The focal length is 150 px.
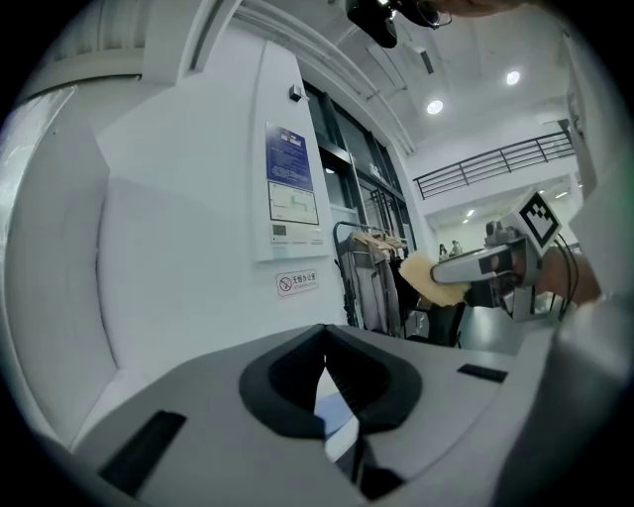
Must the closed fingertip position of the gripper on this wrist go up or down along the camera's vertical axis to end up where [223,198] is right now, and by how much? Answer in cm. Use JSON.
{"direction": "up", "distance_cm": 28.1}

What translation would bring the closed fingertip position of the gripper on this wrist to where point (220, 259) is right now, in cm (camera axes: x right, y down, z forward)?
(-38.1, -2.5, 40.3)

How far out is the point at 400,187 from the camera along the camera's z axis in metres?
3.757

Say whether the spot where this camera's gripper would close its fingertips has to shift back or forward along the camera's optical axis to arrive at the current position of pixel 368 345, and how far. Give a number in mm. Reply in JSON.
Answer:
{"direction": "back", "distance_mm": 35}

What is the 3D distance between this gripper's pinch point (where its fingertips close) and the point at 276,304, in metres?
0.590

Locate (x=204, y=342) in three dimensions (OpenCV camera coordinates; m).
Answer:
(-0.403, 0.319, 0.409)

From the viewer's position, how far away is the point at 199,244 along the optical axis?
466 mm

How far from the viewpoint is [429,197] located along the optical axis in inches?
156.75

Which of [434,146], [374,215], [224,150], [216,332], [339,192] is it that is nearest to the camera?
[216,332]

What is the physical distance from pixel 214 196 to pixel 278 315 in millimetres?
582

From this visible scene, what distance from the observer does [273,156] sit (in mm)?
716

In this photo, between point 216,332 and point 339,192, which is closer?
point 216,332

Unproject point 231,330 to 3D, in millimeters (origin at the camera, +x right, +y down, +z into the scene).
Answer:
(-330, 296, 486)

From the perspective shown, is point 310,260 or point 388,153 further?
point 388,153

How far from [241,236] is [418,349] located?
2.136ft

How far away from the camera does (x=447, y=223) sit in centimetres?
436.1

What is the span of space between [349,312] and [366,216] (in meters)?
1.301

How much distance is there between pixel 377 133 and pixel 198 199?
469.9 cm

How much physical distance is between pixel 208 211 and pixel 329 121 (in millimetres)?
2617

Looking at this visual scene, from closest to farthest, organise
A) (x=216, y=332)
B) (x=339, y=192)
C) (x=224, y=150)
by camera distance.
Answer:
1. (x=216, y=332)
2. (x=224, y=150)
3. (x=339, y=192)

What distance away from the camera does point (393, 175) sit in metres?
3.700

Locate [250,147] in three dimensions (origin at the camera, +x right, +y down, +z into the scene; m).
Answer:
(-0.361, -0.563, 0.658)

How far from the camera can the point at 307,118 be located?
100.6 centimetres

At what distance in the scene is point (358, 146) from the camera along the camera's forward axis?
9.085 ft

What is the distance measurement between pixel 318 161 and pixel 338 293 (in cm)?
90.6

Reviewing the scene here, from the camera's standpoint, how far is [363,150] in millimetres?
2902

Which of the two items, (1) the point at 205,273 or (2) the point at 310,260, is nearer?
(1) the point at 205,273
